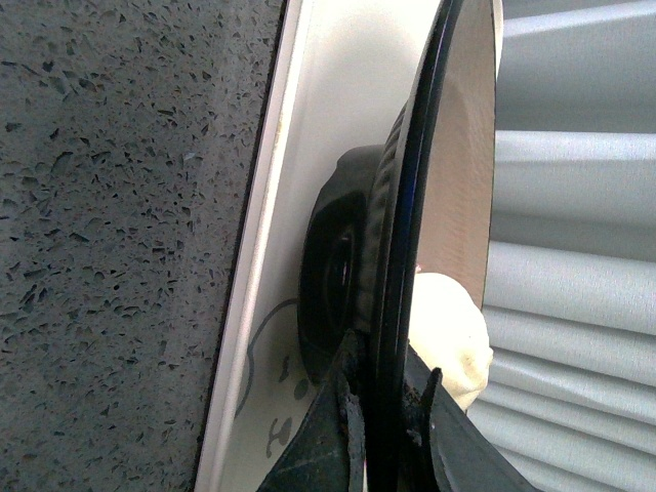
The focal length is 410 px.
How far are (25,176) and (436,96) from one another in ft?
0.265

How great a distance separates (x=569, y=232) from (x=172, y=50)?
0.384m

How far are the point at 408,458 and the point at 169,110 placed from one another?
0.096 meters

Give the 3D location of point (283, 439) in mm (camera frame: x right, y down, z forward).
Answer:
(-18, 76, 164)

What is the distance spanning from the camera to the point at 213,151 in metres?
0.118

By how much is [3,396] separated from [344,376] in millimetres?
69

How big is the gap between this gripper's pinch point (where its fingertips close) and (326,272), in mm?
37

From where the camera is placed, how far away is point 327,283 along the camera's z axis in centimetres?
13.2

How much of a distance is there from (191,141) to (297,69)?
42mm

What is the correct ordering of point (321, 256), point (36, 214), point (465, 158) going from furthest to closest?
point (465, 158) → point (321, 256) → point (36, 214)

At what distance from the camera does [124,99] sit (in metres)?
0.094

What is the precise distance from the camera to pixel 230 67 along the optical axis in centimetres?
11.9

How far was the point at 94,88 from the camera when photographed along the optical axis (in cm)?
8.8

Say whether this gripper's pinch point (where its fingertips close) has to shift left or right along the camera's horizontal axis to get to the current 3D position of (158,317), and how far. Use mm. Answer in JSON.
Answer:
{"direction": "left", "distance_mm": 54}

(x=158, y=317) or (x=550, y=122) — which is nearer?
(x=158, y=317)

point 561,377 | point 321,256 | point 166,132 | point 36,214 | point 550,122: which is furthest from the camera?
point 550,122

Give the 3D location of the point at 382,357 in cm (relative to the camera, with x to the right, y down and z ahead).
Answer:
(1.0, 1.9, 7.3)

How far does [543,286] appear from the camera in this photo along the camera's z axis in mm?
355

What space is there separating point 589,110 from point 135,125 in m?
0.419

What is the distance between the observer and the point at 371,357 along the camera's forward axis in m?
0.076

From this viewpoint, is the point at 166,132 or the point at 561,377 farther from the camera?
the point at 561,377

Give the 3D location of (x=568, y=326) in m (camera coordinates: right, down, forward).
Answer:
(0.205, 0.064, 0.346)

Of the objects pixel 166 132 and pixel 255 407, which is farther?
pixel 255 407

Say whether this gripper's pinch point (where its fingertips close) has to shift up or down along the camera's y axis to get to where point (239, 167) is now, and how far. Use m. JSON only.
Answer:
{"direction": "up", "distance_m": 0.049}

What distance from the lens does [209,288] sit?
0.407ft

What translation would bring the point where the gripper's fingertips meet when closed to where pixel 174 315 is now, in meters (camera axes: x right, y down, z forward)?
(-0.051, -0.004, 0.014)

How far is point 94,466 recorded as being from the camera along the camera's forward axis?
10.0 cm
